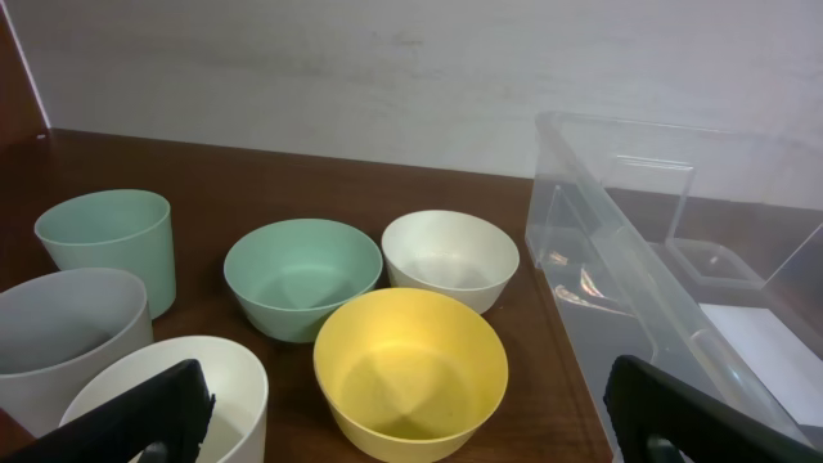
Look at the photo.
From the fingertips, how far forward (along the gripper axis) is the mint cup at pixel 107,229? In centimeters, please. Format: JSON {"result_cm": 21}
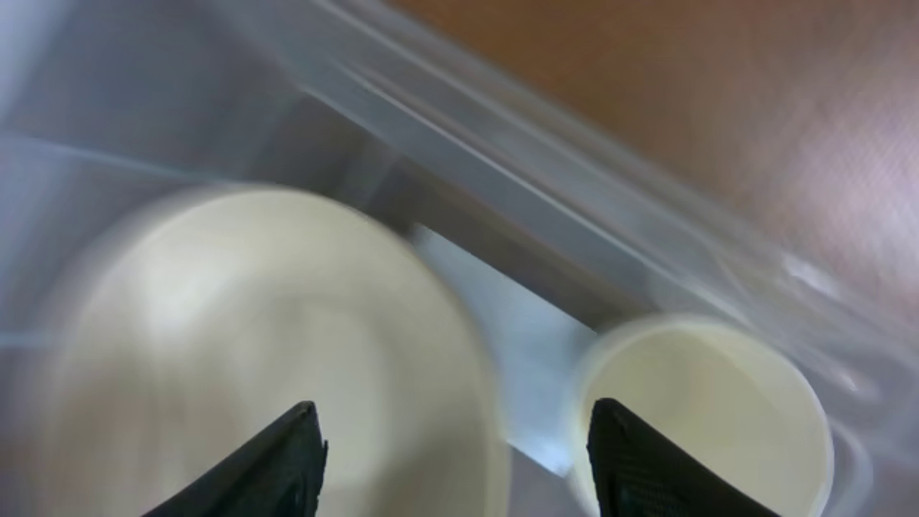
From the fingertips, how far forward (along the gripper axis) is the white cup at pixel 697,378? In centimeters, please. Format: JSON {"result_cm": 11}
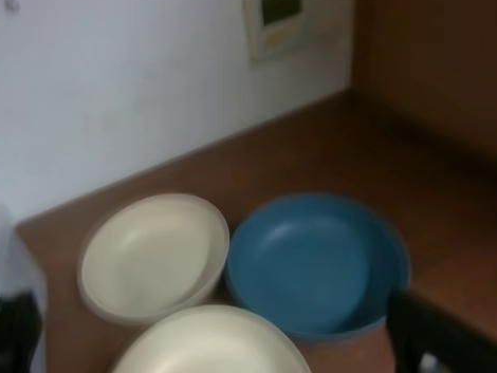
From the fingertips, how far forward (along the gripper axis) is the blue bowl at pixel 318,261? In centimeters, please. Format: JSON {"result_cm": 29}
